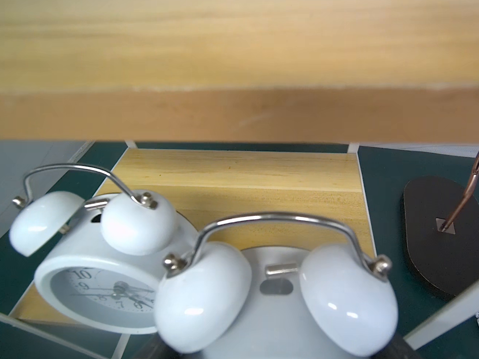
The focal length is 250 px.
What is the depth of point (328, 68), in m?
0.056
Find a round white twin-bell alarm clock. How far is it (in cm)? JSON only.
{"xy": [278, 320], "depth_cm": 7.9}
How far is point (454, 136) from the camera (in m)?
0.059
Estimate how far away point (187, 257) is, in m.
0.084
